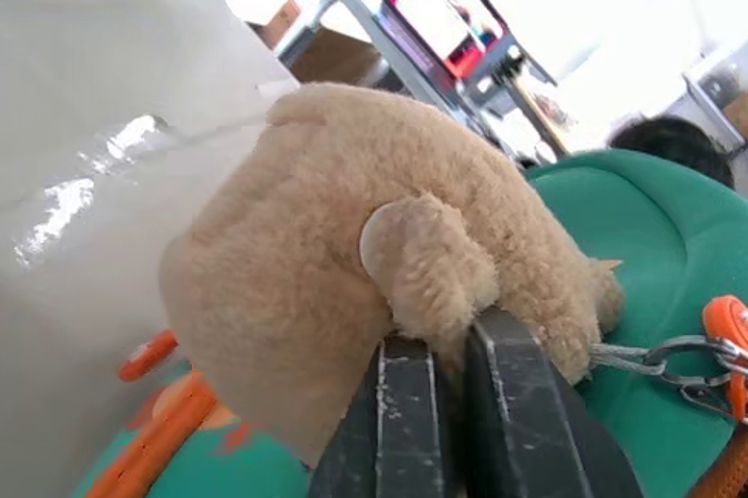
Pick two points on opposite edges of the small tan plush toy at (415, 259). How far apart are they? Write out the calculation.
Real span ≈ 6.5 cm
Edges: (281, 441), (497, 149)
Apparent span = √((497 - 281)² + (441 - 149)²) = 363 px
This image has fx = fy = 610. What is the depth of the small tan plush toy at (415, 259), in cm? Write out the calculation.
Depth = focal length · real span / apparent span = 610 · 6.5 / 363 = 10.9 cm
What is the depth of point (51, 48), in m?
0.39
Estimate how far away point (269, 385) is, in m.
0.10
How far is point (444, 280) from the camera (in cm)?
8.9
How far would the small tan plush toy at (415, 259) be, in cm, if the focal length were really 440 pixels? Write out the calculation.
Depth = focal length · real span / apparent span = 440 · 6.5 / 363 = 7.9 cm
